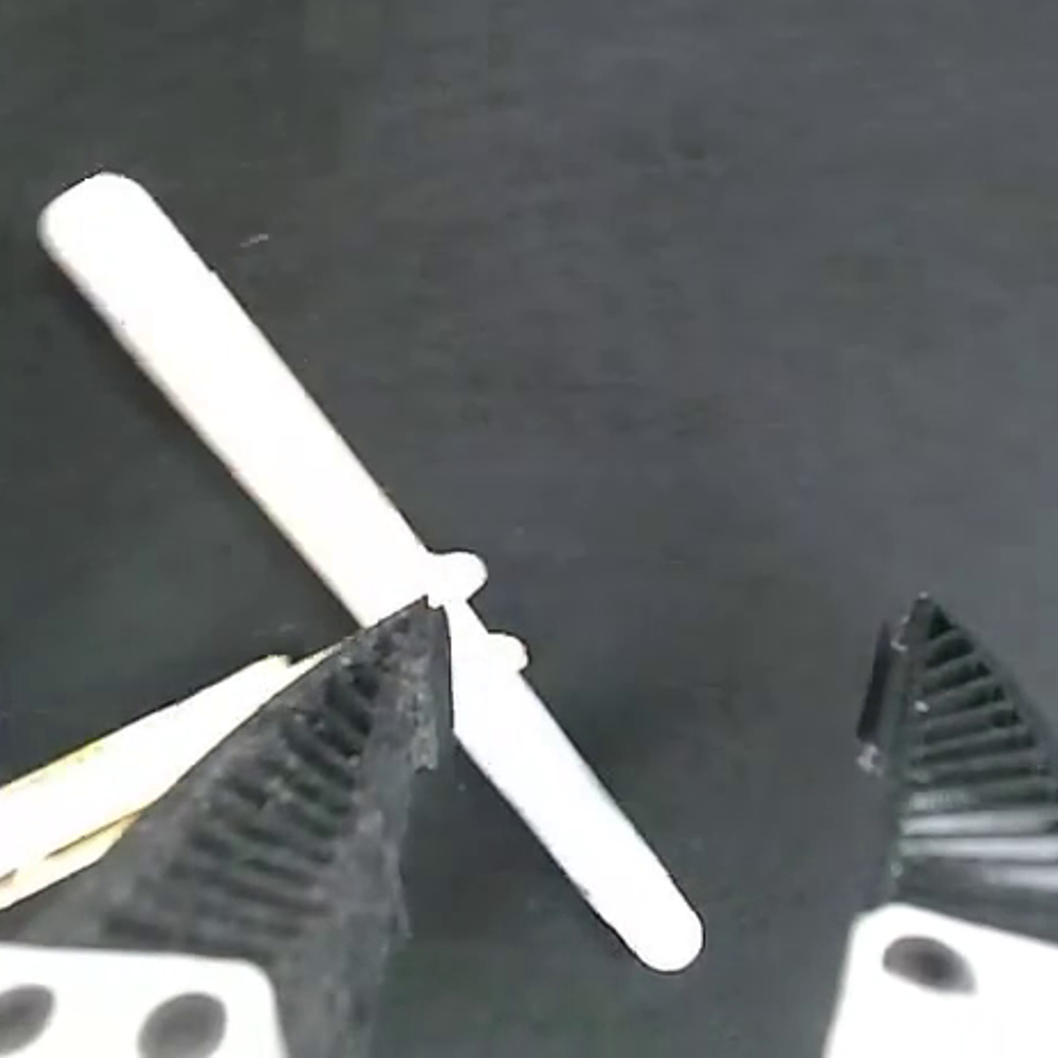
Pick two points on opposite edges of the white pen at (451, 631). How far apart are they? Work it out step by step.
True span ≈ 15.9 cm
Endpoints: (78, 185), (702, 932)
Apparent span = √((702 - 78)² + (932 - 185)²) = 973 px
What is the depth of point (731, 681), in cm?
18.3
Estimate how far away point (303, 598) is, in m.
0.157
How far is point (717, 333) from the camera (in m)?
0.170
